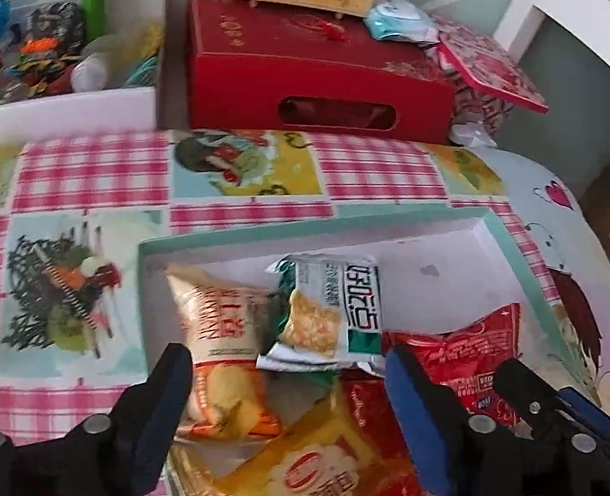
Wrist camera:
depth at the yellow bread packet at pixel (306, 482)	12.4 cm
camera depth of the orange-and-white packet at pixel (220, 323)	17.8 cm
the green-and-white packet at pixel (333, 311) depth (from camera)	18.2 cm
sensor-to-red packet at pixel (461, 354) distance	18.5 cm
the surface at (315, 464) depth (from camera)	13.1 cm
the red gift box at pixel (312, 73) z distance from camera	37.1 cm
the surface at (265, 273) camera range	24.5 cm
